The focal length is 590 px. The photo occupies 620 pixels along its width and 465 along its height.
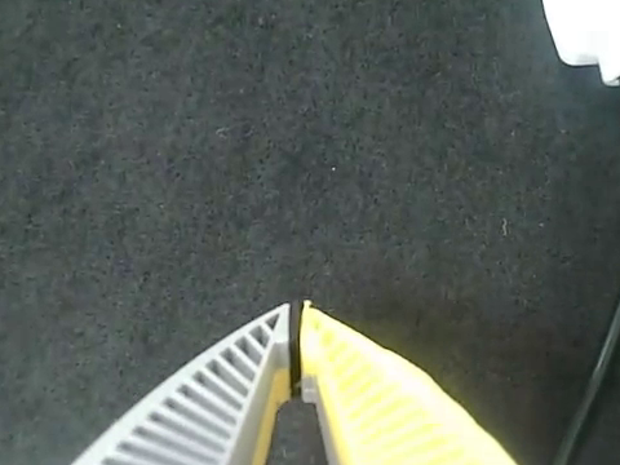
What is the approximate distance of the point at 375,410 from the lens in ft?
0.319

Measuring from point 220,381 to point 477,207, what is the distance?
0.085 metres

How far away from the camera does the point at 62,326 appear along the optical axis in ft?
0.505

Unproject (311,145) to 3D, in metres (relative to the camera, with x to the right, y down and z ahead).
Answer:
(0.001, -0.024, 0.159)

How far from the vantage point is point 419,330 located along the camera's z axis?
14.9 centimetres

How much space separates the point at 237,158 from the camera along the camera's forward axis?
0.160 metres

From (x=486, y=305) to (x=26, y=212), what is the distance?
0.124 meters

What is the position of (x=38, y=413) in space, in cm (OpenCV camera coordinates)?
(-6.8, 4.6, 15.0)

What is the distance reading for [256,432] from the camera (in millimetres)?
101

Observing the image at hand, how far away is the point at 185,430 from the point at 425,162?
9.6 cm

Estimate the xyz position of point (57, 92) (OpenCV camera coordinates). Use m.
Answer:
(-0.070, -0.039, 0.166)

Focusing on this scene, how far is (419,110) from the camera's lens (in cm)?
15.9

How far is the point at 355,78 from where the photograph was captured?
16.2 cm

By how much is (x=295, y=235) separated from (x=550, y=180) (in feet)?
0.226

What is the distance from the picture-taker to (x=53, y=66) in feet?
0.551

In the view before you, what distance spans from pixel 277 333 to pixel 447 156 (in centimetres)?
7.1

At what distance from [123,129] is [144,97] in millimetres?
11

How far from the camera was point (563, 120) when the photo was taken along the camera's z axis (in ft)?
0.513
